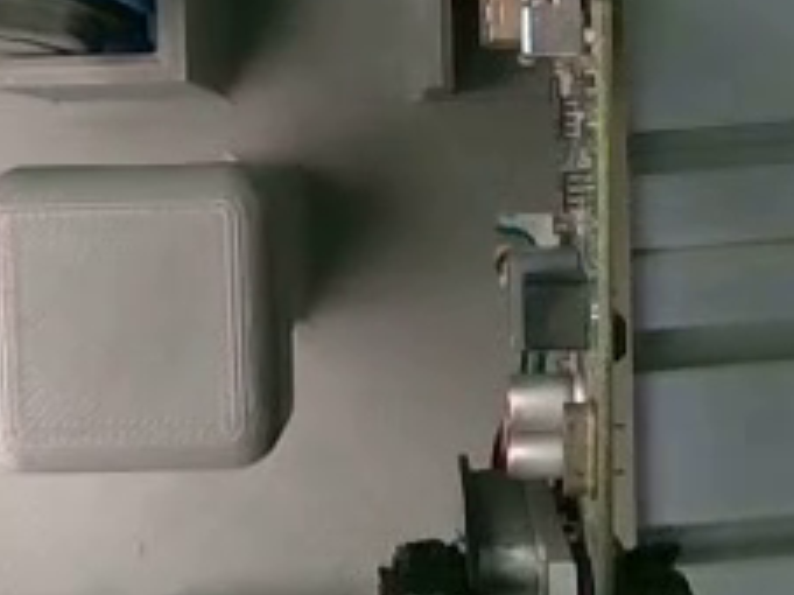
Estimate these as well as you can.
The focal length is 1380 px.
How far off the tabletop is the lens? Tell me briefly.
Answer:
The camera is 27.5 centimeters above the tabletop.
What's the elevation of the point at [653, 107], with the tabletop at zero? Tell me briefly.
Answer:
Relative to the tabletop, the height of the point at [653, 107] is 0.0 centimeters.
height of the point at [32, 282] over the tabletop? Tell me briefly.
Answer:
Relative to the tabletop, the height of the point at [32, 282] is 14.6 centimeters.
